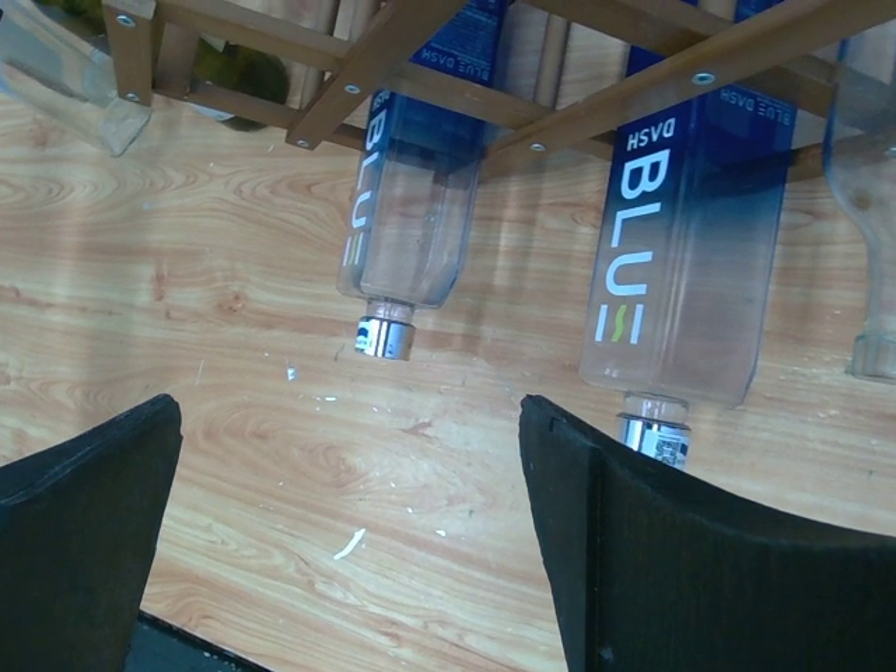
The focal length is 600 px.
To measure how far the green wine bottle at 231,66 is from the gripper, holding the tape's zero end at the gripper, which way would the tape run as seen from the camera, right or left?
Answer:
Left.
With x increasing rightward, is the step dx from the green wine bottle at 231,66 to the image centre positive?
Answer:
Yes.
